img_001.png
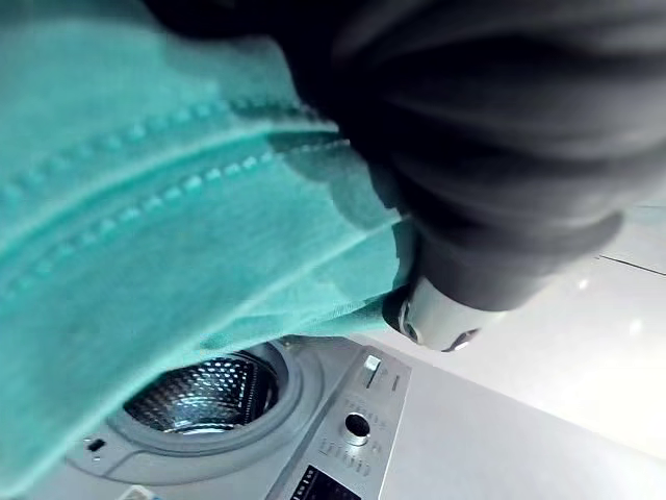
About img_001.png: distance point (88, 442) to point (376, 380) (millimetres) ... 472
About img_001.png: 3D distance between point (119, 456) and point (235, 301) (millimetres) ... 516
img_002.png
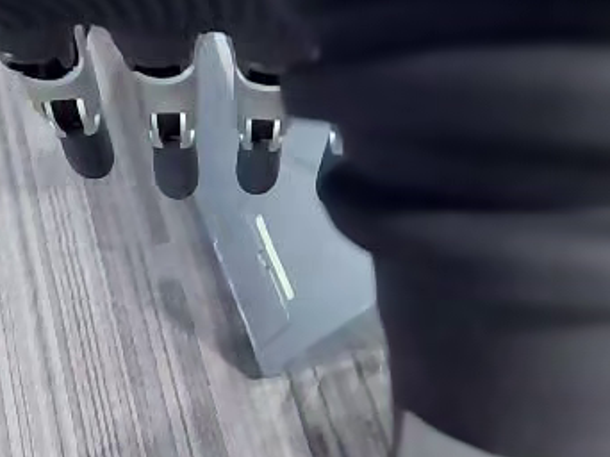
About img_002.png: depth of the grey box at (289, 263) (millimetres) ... 528
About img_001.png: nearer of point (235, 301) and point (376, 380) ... point (235, 301)
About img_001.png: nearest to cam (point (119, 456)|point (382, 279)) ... point (382, 279)
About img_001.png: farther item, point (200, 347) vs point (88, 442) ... point (88, 442)
